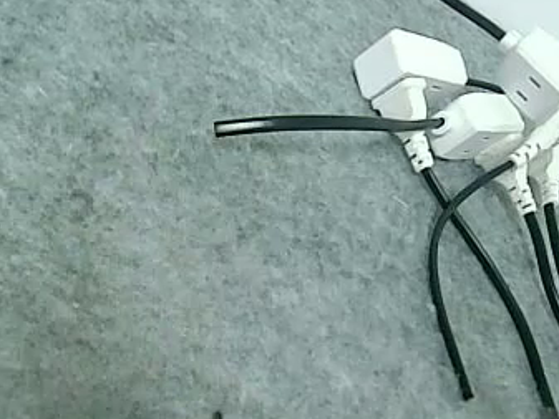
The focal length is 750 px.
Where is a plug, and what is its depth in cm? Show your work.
Position in the image: (483, 126)
Edges: (470, 158), (485, 93)
Apparent span = sqrt((485 - 470)**2 + (158 - 93)**2) = 67 px
Physical span ~ 3.1 cm
Depth = focal length * physical span / apparent span = 750 * 3.1 / 67 = 34.7 cm
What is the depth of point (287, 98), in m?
0.311
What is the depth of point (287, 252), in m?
0.268
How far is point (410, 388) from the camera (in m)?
0.275
